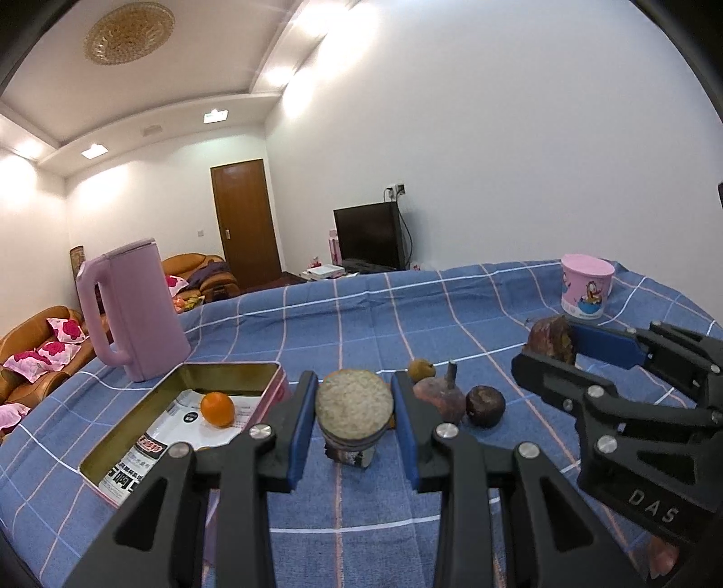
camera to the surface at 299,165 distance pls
About 2.92 metres.

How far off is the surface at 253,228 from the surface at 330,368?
About 4.30 metres.

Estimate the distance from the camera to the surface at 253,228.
About 4.09 metres.

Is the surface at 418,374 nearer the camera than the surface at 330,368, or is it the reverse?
The surface at 418,374.

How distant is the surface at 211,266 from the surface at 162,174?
About 1.83 metres.

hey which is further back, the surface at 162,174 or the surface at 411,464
The surface at 162,174.

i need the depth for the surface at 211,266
About 3.22 metres.

